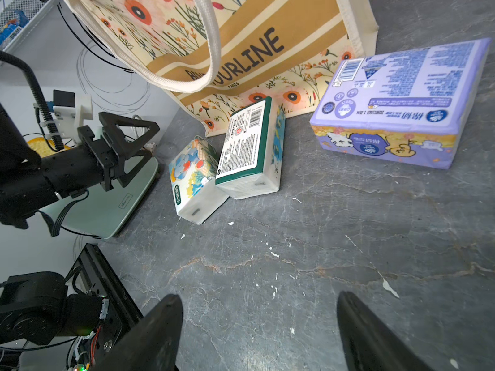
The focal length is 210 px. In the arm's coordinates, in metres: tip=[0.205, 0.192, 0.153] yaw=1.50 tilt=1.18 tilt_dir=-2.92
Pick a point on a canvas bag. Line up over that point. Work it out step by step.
Canvas bag: at (175, 48)
Going straight down, the gripper lands at: (348, 325)
Gap right in the picture ≈ -0.105 m
Gap up in the picture ≈ 0.284 m
Picture right, in the arm's axes = (cos(yaw), sin(yaw)) = (cos(1.50), sin(1.50)) = (0.071, 0.997)
Picture up, in the arm's axes = (-sin(yaw), cos(yaw)) = (-0.997, 0.071)
Move = gap right × picture right + gap up × picture up = -0.105 × (0.071, 0.997) + 0.284 × (-0.997, 0.071) = (-0.291, -0.085) m
Target = tip + move = (0.205, 0.192) + (-0.291, -0.085) = (-0.086, 0.107) m
Length of the move = √((-0.291)² + (-0.085)²) = 0.303 m
Lined up before the move (within 0.02 m)? 0.303 ≥ 0.02, so no
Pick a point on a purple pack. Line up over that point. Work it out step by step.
Purple pack: at (392, 112)
Going straight down, the gripper lands at: (348, 325)
Gap right in the picture ≈ 0.093 m
Gap up in the picture ≈ 0.152 m
Picture right, in the arm's axes = (cos(yaw), sin(yaw)) = (cos(1.50), sin(1.50)) = (0.071, 0.997)
Picture up, in the arm's axes = (-sin(yaw), cos(yaw)) = (-0.997, 0.071)
Move = gap right × picture right + gap up × picture up = 0.093 × (0.071, 0.997) + 0.152 × (-0.997, 0.071) = (-0.145, 0.104) m
Target = tip + move = (0.205, 0.192) + (-0.145, 0.104) = (0.060, 0.296) m
Length of the move = √((-0.145)² + 0.104²) = 0.178 m
Lined up before the move (within 0.02 m)? 0.178 ≥ 0.02, so no
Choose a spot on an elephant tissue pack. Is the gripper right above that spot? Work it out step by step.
Elephant tissue pack: at (194, 166)
Going straight down, the gripper lands at: (348, 325)
Gap right in the picture ≈ -0.194 m
Gap up in the picture ≈ 0.222 m
Picture right, in the arm's axes = (cos(yaw), sin(yaw)) = (cos(1.50), sin(1.50)) = (0.071, 0.997)
Picture up, in the arm's axes = (-sin(yaw), cos(yaw)) = (-0.997, 0.071)
Move = gap right × picture right + gap up × picture up = -0.194 × (0.071, 0.997) + 0.222 × (-0.997, 0.071) = (-0.235, -0.178) m
Target = tip + move = (0.205, 0.192) + (-0.235, -0.178) = (-0.030, 0.014) m
Length of the move = √((-0.235)² + (-0.178)²) = 0.295 m
Lined up (within 0.02 m)? 0.295 ≥ 0.02, so no
